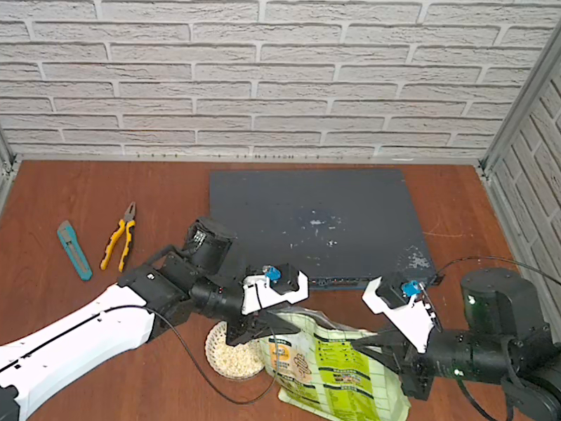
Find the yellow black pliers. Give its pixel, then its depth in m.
(126, 223), 1.092 m
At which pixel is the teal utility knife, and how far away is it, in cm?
(66, 231), 108.4 cm
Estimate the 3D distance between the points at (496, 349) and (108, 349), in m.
0.415
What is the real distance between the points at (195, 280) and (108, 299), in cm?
11.3
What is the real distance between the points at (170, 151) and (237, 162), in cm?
16.9
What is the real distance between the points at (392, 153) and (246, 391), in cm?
70.8
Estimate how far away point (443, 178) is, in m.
1.213
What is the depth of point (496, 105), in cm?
114.8
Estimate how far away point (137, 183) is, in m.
1.193
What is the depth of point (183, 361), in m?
0.919
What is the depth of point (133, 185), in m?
1.185
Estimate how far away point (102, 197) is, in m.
1.163
